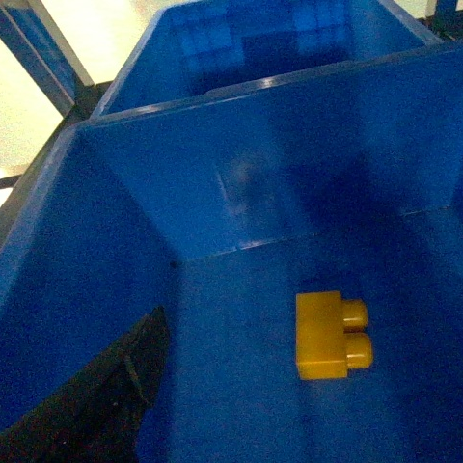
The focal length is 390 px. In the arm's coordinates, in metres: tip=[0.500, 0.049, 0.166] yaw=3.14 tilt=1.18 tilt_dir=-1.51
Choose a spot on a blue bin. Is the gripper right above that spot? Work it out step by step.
Blue bin: at (415, 182)
Spot straight below the gripper: (357, 453)
Offset right in the image ~ 0.086 m
Offset up in the image ~ 0.233 m
Image right, in the arm's axes = (cos(yaw), sin(yaw)) = (cos(3.14), sin(3.14)) = (-1.000, 0.002)
Image up, in the arm's axes = (-sin(yaw), cos(yaw)) = (-0.002, -1.000)
Move = offset right * image right + offset up * image up = 0.086 * (-1.000, 0.002) + 0.233 * (-0.002, -1.000) = (-0.086, -0.233) m
Goal = tip + move = (0.500, 0.049) + (-0.086, -0.233) = (0.414, -0.184) m
Length of the move = sqrt((-0.086)**2 + (-0.233)**2) = 0.248 m
Lined up (within 0.02 m)? 0.248 >= 0.02, so no
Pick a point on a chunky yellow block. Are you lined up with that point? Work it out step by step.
Chunky yellow block: at (332, 342)
Spot straight below the gripper: (357, 453)
Offset right in the image ~ -0.010 m
Offset up in the image ~ 0.075 m
Image right, in the arm's axes = (cos(yaw), sin(yaw)) = (cos(3.14), sin(3.14)) = (-1.000, 0.002)
Image up, in the arm's axes = (-sin(yaw), cos(yaw)) = (-0.002, -1.000)
Move = offset right * image right + offset up * image up = -0.010 * (-1.000, 0.002) + 0.075 * (-0.002, -1.000) = (0.010, -0.075) m
Goal = tip + move = (0.500, 0.049) + (0.010, -0.075) = (0.510, -0.026) m
Length of the move = sqrt(0.010**2 + (-0.075)**2) = 0.076 m
Lined up (within 0.02 m)? 0.076 >= 0.02, so no
